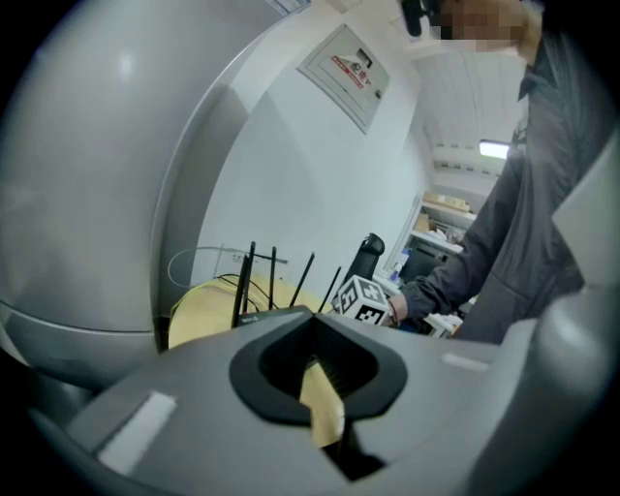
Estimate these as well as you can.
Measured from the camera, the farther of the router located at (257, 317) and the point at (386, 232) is the point at (386, 232).
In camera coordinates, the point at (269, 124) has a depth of 434 mm.
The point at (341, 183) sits 693 mm from the camera.
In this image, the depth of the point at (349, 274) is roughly 1200 mm.
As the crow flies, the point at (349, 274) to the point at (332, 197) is 728 mm.
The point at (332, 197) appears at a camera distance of 698 mm.
